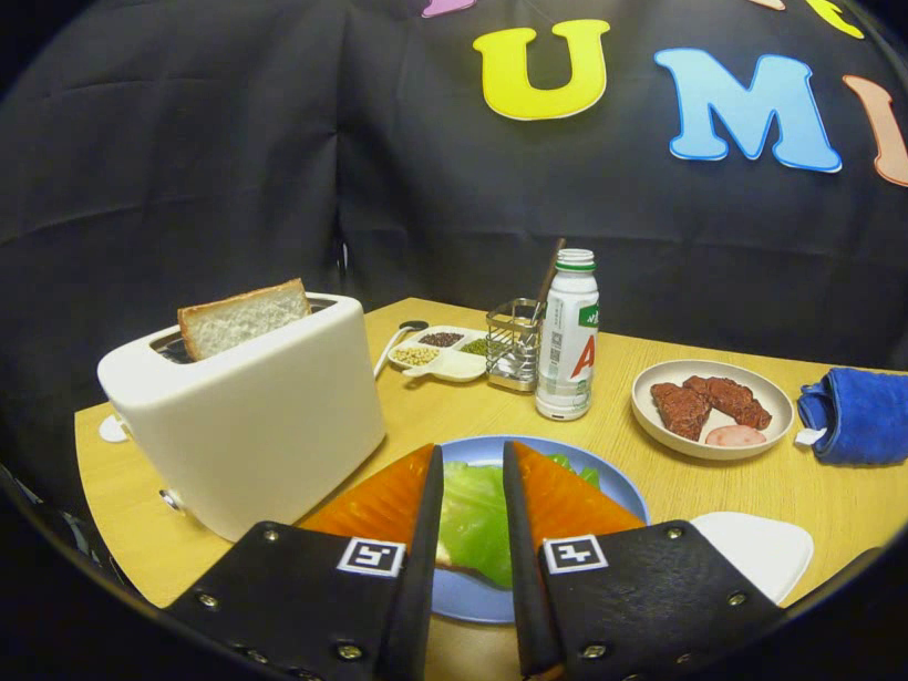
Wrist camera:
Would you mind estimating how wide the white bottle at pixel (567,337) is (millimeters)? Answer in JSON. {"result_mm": 55}
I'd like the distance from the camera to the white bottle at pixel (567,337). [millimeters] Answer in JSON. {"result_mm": 332}
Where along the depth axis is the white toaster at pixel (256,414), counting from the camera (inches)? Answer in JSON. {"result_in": 6.9}
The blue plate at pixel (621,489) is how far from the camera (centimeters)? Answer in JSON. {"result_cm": 21.6}
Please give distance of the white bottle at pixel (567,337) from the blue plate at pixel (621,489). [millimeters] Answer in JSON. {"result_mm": 172}
